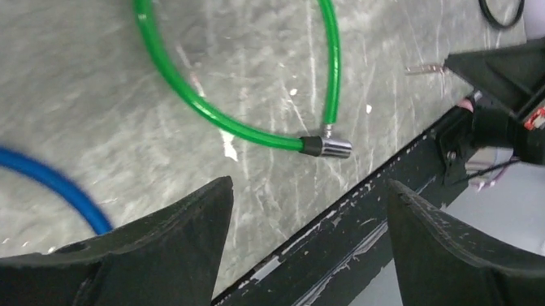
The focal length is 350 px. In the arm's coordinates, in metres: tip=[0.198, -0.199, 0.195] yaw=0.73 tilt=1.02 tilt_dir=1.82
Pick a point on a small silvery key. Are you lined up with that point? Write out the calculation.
Small silvery key: at (424, 71)
Where the gripper would land, going straight down: (182, 158)
Offset right in the picture ≈ 0.315 m
Offset up in the picture ≈ 0.110 m
Picture right, in the arm's axes = (cos(yaw), sin(yaw)) = (cos(0.73), sin(0.73)) = (0.745, 0.667)
Picture up, in the arm's axes = (-sin(yaw), cos(yaw)) = (-0.667, 0.745)
Move = offset right · picture right + offset up · picture up = 0.315 · (0.745, 0.667) + 0.110 · (-0.667, 0.745) = (0.161, 0.292) m
Target = tip + move = (0.198, -0.199) + (0.161, 0.292) = (0.359, 0.093) m
Length of the move = √(0.161² + 0.292²) = 0.333 m
Lined up (within 0.02 m)? 0.333 ≥ 0.02, so no
